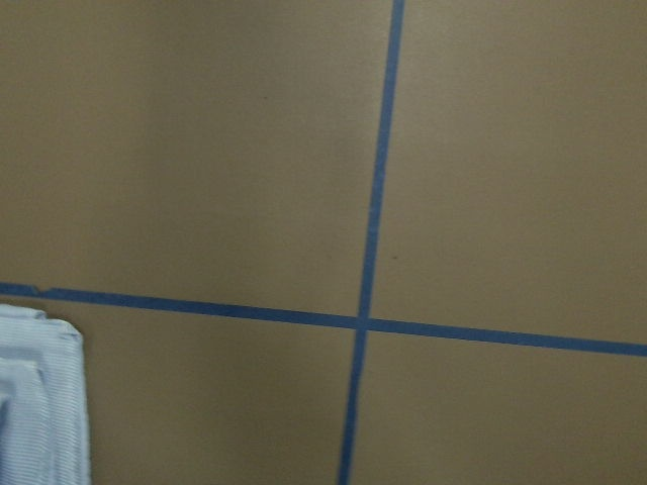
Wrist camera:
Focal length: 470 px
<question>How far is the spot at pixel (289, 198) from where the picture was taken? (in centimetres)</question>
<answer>38.4 cm</answer>
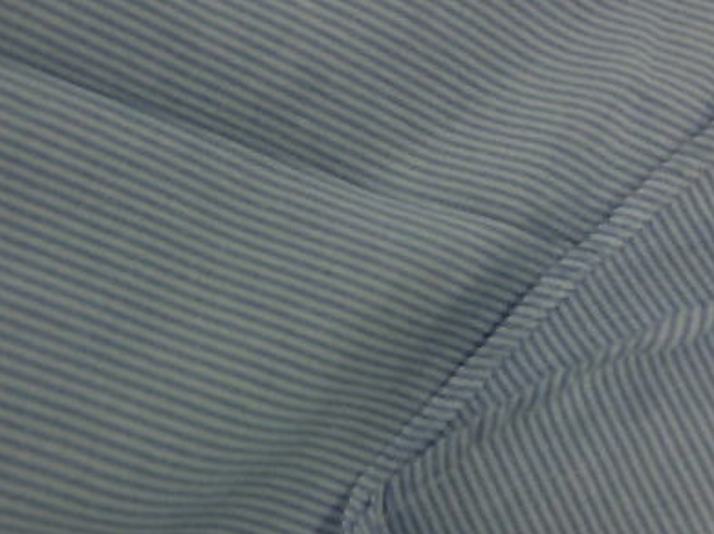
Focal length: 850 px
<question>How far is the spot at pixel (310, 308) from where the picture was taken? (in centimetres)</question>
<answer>16.0 cm</answer>
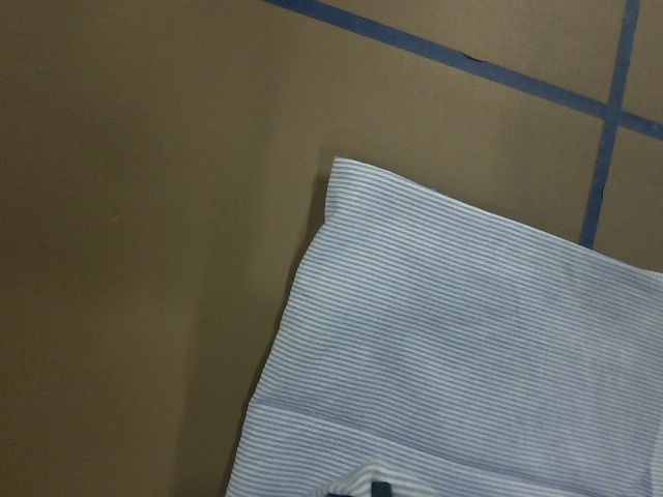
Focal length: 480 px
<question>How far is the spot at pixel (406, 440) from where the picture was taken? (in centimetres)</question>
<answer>24.8 cm</answer>
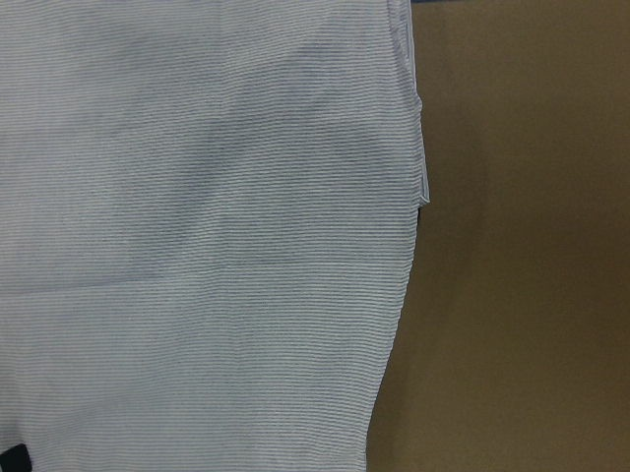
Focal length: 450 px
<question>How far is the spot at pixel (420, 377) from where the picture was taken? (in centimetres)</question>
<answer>32.1 cm</answer>
